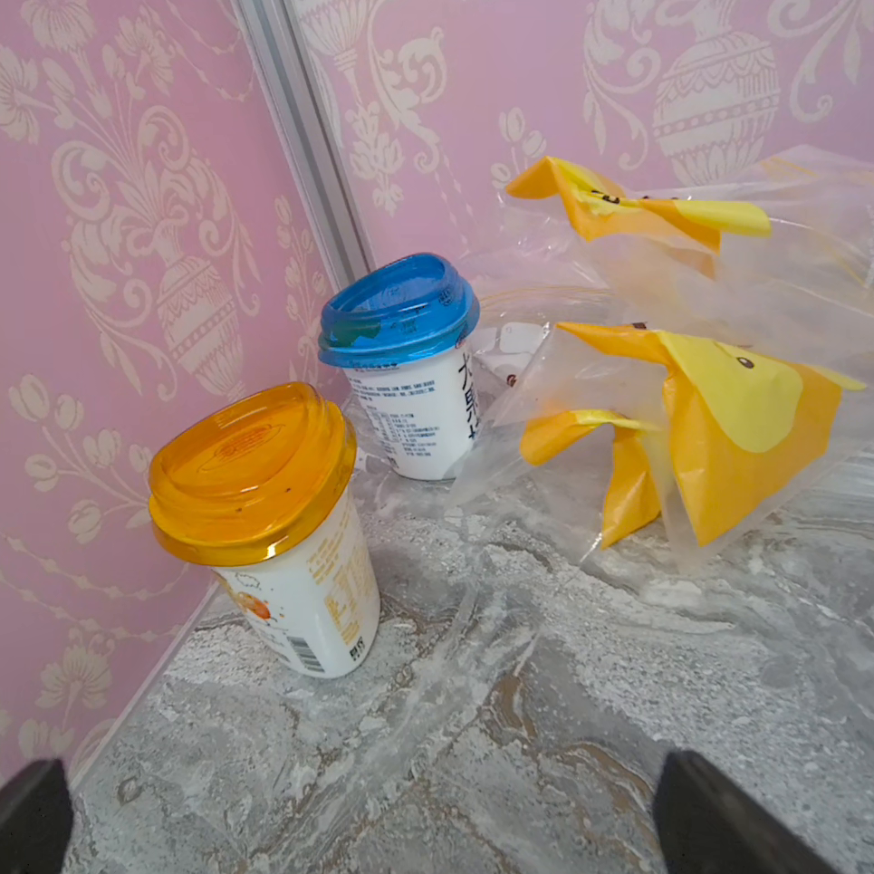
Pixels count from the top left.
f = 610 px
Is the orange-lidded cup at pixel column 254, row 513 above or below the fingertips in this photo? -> Above.
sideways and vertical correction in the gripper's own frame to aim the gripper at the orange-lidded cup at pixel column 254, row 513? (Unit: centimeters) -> 4.2cm to the left; 4.1cm down.
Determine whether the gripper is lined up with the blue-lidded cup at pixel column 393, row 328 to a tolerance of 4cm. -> Yes.
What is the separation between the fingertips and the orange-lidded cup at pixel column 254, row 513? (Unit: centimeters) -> 14.5cm.
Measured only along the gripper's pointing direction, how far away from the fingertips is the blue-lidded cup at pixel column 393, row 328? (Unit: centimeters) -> 26.6cm.
